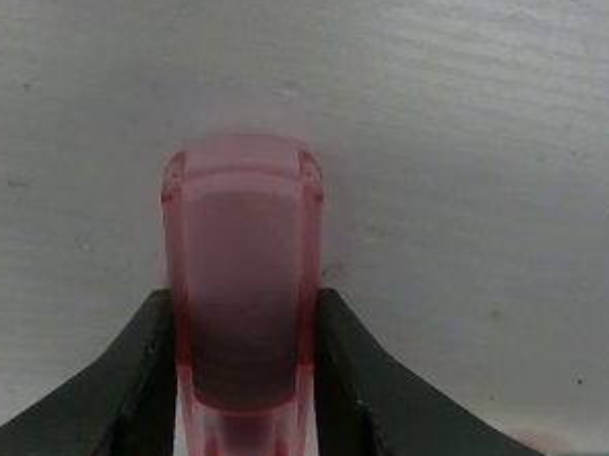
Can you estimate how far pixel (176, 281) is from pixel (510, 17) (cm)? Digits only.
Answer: 6.8
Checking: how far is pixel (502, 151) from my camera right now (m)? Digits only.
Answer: 0.138
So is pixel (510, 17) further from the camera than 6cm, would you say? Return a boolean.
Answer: true
